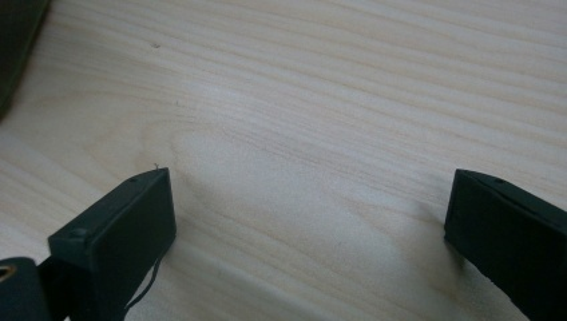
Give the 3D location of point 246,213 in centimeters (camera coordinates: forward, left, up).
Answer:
(10.1, 1.3, -1.8)

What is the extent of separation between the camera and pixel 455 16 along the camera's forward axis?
0.484ft

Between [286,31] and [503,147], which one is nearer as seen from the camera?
[503,147]

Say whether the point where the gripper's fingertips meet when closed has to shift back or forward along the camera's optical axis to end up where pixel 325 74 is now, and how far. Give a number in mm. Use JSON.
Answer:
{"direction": "forward", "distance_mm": 18}

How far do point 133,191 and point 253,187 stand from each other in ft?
0.147

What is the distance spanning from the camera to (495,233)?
0.069 m

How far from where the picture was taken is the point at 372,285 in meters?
0.091

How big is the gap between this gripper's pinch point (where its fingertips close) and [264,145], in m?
0.020

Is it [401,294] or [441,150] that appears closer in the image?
[401,294]

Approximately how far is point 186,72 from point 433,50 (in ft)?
0.380

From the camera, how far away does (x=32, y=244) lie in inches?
3.81

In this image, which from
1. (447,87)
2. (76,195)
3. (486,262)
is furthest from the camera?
(447,87)

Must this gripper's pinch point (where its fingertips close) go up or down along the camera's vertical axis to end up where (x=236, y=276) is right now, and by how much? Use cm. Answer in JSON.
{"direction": "down", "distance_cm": 3.0}

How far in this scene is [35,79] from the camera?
0.426 feet

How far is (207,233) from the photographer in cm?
9.8

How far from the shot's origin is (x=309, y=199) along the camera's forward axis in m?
0.103

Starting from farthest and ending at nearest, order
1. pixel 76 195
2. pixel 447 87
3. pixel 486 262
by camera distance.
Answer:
pixel 447 87 → pixel 76 195 → pixel 486 262

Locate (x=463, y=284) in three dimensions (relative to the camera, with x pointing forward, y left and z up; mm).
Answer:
(91, -57, -39)

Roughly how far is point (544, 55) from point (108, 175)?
0.645 ft

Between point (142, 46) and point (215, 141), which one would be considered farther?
point (142, 46)

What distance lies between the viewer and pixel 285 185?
106mm

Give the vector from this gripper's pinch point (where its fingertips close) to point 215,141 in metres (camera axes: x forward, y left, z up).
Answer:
(0.002, 0.035, 0.014)

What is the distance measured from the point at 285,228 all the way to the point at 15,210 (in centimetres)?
9.6

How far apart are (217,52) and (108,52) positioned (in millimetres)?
52

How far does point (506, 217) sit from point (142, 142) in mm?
119

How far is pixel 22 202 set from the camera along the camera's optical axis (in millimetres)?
103

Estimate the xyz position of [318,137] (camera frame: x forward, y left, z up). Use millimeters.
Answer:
(115, -14, 9)
